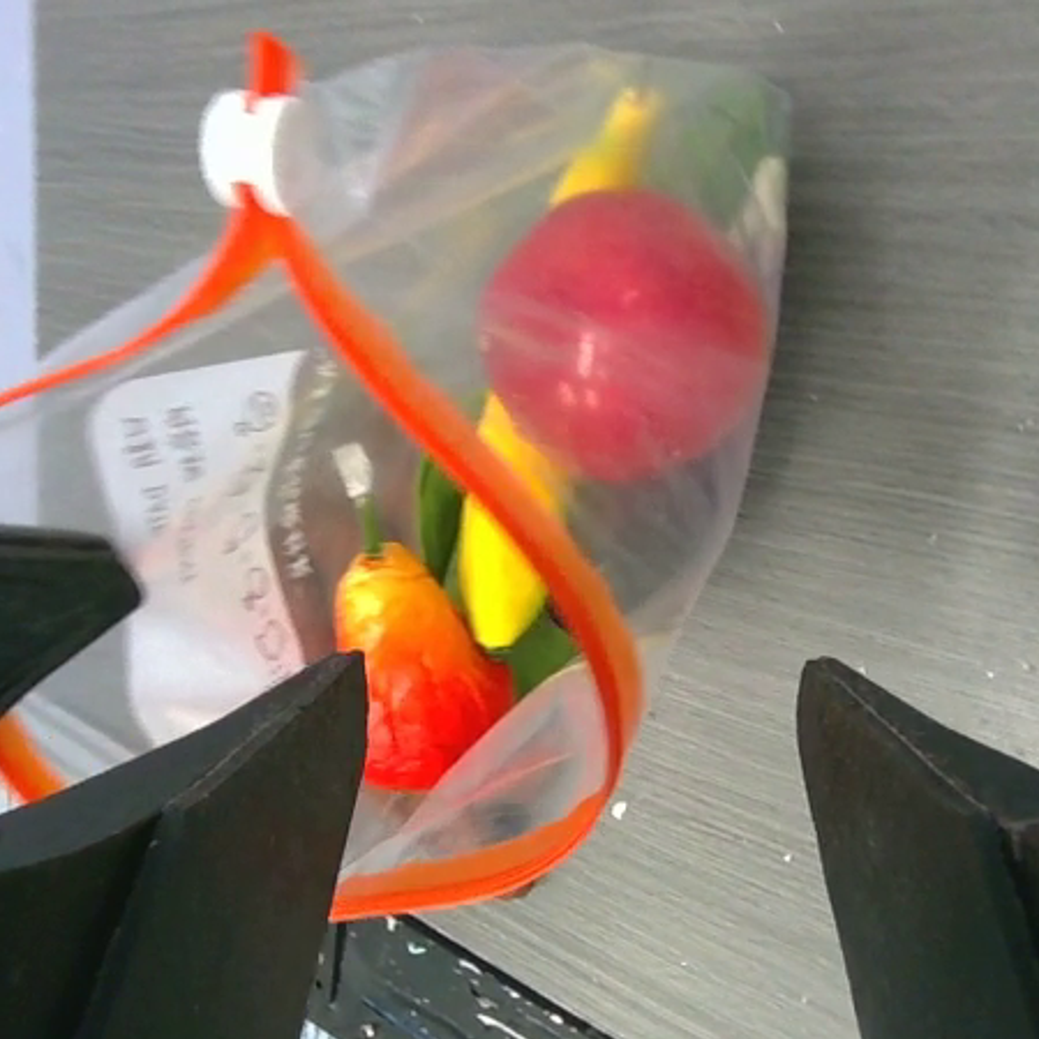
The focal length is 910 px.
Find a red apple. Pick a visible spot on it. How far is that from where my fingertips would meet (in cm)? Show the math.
Where the fingertips would meet: at (579, 673), depth ≈ 14.9 cm
Red apple: at (622, 312), depth ≈ 22.5 cm
Forward = object depth − fingertip depth = 22.5 − 14.9 = 7.6 cm
Right of the fingertips ≈ 1.0 cm
Down from the fingertips ≈ -8.0 cm
Distance = √(forward² + right² + down²) = √(7.6² + 1.0² + (-8.0)²) = 11.1 cm
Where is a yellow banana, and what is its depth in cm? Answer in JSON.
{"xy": [504, 594], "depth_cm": 26.1}
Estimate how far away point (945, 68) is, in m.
0.297
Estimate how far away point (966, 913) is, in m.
0.083
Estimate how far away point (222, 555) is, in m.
0.224
